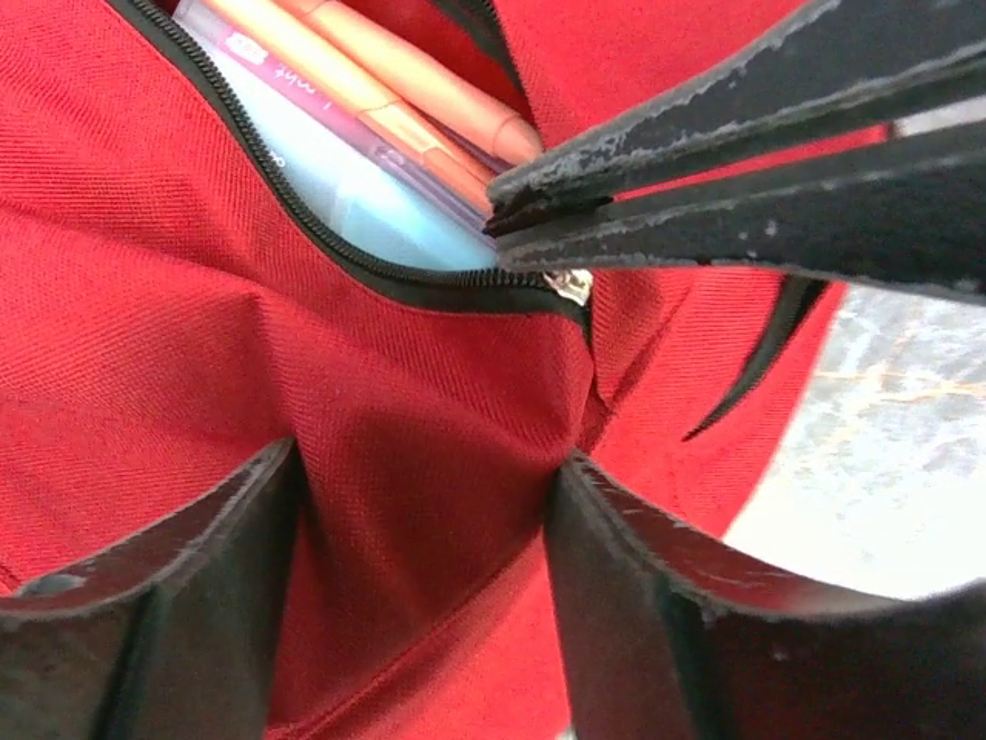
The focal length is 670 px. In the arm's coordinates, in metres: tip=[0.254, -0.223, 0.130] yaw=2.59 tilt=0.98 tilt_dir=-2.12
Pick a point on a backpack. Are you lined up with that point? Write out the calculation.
Backpack: at (71, 315)
Where the gripper would land, going straight down: (421, 455)
Offset right in the image ≈ -0.075 m
Offset up in the image ≈ 0.031 m
Image right, in the arm's axes = (cos(yaw), sin(yaw)) = (cos(2.59), sin(2.59)) = (-0.852, 0.524)
Image up, in the arm's axes = (-sin(yaw), cos(yaw)) = (-0.524, -0.852)
Move = offset right × image right + offset up × image up = -0.075 × (-0.852, 0.524) + 0.031 × (-0.524, -0.852) = (0.048, -0.066) m
Goal = tip + move = (0.254, -0.223) + (0.048, -0.066) = (0.302, -0.289) m
Distance to move = √(0.048² + (-0.066)²) = 0.082 m
Lined up (within 0.02 m)? 0.082 ≥ 0.02, so no
